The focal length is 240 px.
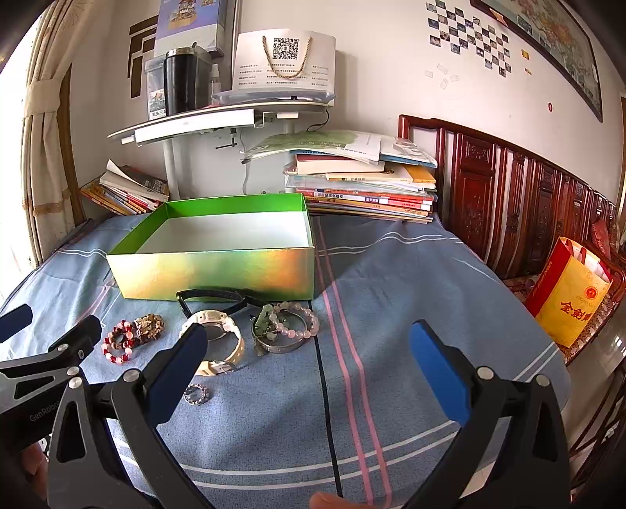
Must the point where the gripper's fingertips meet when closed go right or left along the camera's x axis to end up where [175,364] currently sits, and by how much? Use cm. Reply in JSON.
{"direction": "left", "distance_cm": 5.0}

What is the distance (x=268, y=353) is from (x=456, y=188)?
0.771 meters

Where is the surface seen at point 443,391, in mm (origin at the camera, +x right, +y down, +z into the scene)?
(49, 50, 68)

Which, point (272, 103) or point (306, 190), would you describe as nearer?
point (272, 103)

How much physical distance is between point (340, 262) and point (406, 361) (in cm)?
18.6

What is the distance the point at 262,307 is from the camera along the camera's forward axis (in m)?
0.251

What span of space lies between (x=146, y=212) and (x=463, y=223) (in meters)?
1.006

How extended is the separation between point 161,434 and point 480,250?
1.054m

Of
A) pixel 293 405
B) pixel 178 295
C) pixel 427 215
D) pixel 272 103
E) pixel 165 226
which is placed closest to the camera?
pixel 293 405

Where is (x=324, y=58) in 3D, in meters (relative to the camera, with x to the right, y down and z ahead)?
(0.036, -0.457, 0.426)

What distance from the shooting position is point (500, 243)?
0.792m

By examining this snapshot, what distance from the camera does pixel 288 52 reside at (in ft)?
1.311

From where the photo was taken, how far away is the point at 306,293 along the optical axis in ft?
0.922

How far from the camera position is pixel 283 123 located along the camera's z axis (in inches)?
22.41

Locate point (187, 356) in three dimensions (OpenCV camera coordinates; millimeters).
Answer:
(-48, 40, 81)

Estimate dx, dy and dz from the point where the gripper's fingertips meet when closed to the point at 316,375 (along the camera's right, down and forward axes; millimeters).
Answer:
(5, 73, 71)

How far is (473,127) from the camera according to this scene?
0.605m

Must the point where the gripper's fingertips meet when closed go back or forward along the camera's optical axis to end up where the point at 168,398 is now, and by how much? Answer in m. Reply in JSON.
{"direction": "back", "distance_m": 0.067}

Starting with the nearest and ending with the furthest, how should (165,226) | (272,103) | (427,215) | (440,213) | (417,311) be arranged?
(417,311) < (272,103) < (165,226) < (427,215) < (440,213)

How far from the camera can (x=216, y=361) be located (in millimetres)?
189

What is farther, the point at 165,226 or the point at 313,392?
the point at 165,226

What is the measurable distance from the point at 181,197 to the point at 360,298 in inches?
25.65

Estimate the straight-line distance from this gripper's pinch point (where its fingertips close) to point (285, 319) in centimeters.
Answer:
13.9

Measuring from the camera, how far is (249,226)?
43.9 cm

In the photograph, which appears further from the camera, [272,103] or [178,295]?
[272,103]

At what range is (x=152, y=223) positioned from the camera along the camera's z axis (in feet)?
1.171

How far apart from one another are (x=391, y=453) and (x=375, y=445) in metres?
0.015
